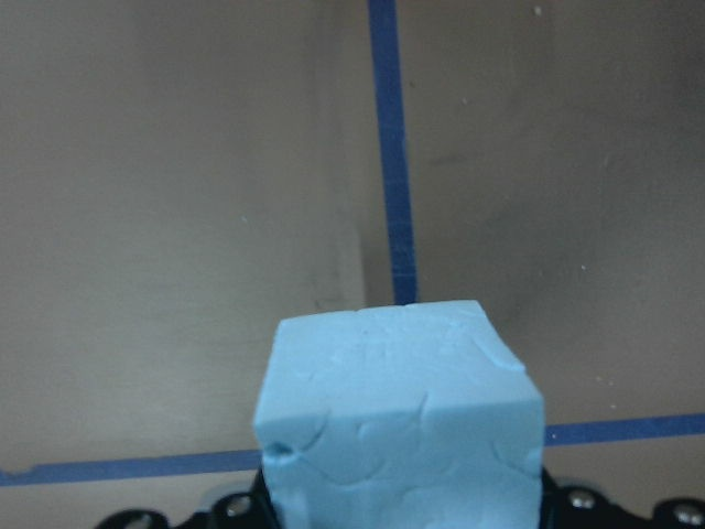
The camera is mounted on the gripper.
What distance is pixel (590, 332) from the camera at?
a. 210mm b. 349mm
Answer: a.
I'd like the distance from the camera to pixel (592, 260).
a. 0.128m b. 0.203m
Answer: b.
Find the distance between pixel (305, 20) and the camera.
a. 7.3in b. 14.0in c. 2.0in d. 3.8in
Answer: a.
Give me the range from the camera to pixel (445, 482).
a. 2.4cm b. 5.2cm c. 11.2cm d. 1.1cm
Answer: c.
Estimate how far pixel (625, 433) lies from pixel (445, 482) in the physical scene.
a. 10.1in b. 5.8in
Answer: b.
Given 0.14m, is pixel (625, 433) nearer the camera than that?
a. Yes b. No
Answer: b.
